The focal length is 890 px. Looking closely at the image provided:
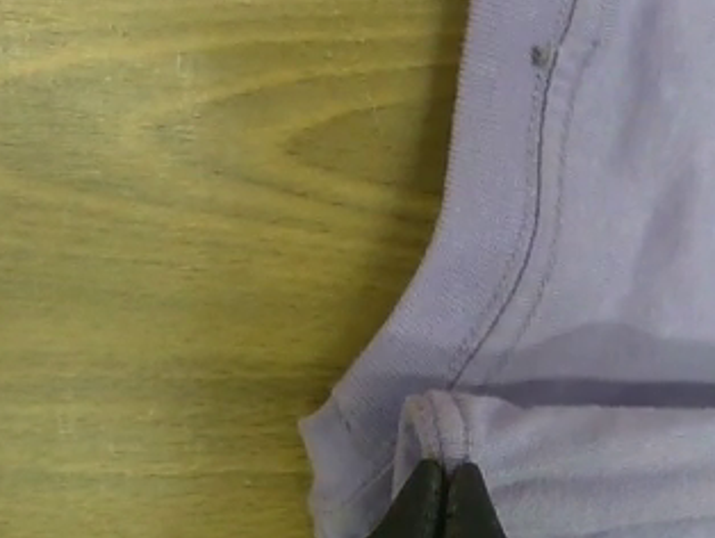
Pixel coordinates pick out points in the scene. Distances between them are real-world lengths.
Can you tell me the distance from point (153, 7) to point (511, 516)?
0.114m

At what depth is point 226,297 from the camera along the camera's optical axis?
17.4 centimetres

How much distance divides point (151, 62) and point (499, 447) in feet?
0.307

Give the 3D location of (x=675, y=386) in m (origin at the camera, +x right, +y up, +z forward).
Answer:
(0.066, -0.024, 0.178)

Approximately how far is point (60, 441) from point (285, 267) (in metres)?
0.055

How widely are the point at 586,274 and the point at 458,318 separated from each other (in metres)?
0.027

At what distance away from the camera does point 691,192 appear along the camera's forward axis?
171 mm

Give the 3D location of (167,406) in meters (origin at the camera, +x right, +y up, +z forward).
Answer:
(-0.036, -0.027, 0.177)

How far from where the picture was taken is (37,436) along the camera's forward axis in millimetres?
177

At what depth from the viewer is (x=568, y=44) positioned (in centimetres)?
16.4

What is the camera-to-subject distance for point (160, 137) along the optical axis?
168mm

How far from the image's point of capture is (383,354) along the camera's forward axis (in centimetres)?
17.1

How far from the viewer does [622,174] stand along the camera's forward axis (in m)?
0.171

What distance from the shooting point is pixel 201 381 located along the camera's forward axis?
6.95 inches

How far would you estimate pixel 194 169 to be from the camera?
169mm

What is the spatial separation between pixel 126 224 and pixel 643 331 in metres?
0.101

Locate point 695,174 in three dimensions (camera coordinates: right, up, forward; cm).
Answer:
(6.6, 1.9, 17.0)
